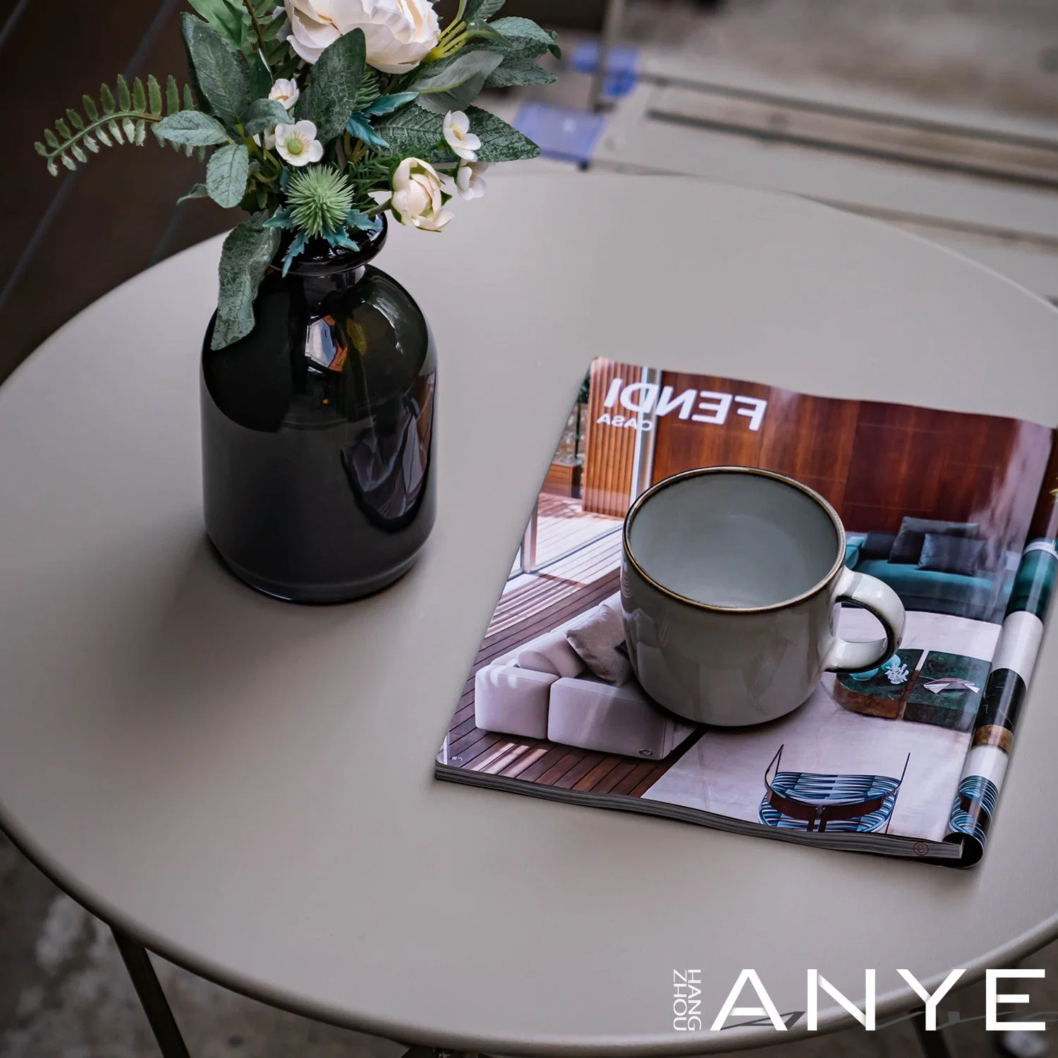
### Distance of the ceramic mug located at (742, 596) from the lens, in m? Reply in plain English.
Looking through the camera, the ceramic mug located at (742, 596) is about 0.832 meters away.

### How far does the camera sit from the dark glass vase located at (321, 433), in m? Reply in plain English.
Along the camera's viewing axis, the dark glass vase located at (321, 433) is 0.774 meters out.

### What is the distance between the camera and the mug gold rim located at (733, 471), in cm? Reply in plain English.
The mug gold rim located at (733, 471) is at a depth of 81.9 centimeters.

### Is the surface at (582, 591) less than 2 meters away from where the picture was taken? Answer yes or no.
Yes

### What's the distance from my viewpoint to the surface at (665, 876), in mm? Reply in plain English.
The surface at (665, 876) appears at a camera distance of 742 millimeters.

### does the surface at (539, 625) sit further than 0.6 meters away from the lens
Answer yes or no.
Yes

